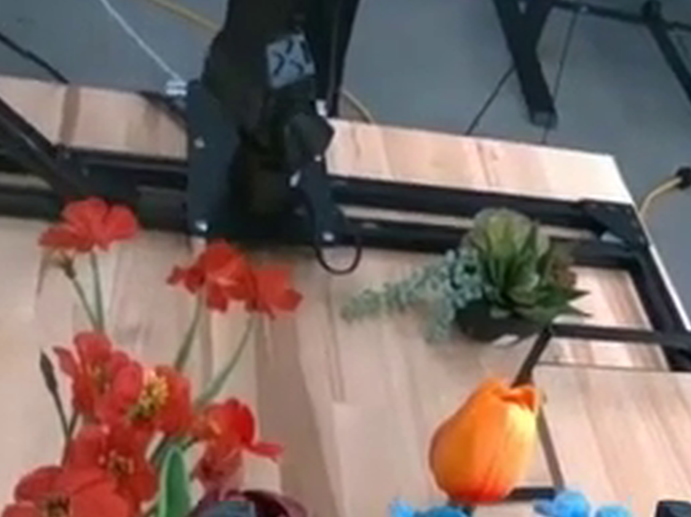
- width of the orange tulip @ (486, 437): 3 cm
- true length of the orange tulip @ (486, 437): 5 cm
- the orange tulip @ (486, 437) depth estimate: 29 cm
